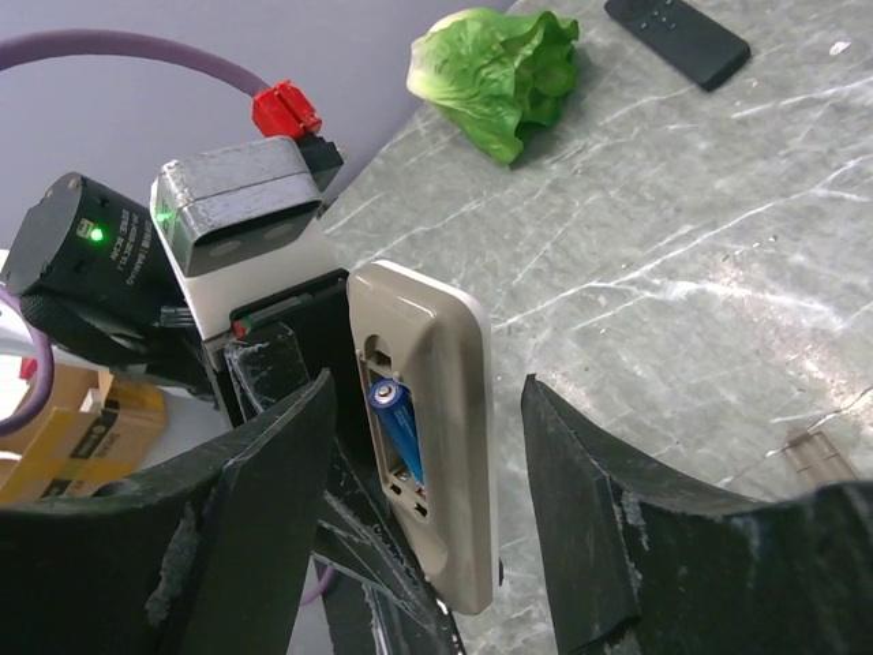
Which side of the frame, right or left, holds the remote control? right
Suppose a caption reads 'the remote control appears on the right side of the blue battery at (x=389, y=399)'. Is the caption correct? yes
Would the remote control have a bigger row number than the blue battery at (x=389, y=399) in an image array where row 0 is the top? no
